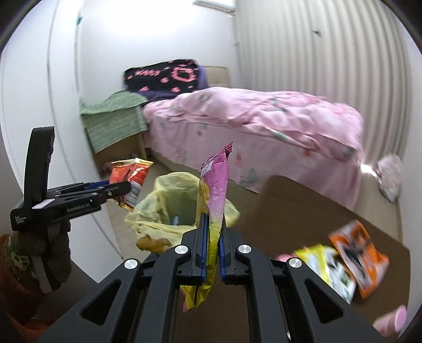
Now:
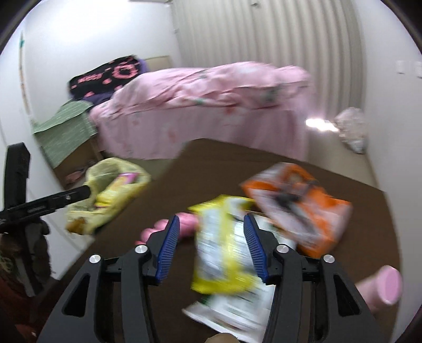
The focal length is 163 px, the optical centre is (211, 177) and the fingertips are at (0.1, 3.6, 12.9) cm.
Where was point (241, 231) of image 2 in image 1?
[332, 275]
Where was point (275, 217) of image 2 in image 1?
[347, 265]
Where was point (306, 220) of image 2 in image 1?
[363, 269]
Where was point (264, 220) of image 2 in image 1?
[341, 267]
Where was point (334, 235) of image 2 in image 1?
[377, 282]
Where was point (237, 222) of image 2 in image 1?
[329, 267]
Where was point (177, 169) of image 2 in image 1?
[265, 207]
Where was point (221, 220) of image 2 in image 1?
[319, 265]
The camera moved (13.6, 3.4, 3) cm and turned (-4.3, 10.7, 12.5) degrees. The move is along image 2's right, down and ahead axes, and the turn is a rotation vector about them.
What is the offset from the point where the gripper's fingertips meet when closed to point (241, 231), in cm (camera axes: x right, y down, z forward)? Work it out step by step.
Same point in image 1: (332, 275)
Lens distortion: too large to triangulate
Depth by eye ≈ 16.5 cm
Right of the camera ≈ 3.2 cm
Down from the camera ≈ 5.8 cm
From the fingertips = (right, down, depth) - fingertips = (3.2, 5.8, 16.5) - (0.1, 3.6, 12.9) = (3.1, 2.2, 3.6) cm
Between the fingers? no
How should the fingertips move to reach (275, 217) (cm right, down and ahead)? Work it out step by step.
Same point in image 1: (347, 265)
Lens distortion: too large to triangulate
Depth by eye ≈ 18.1 cm
Right of the camera ≈ 7.6 cm
Down from the camera ≈ 4.7 cm
From the fingertips = (right, down, depth) - fingertips = (7.6, 4.7, 18.1) - (0.1, 3.6, 12.9) = (7.5, 1.1, 5.2) cm
Between the fingers? no
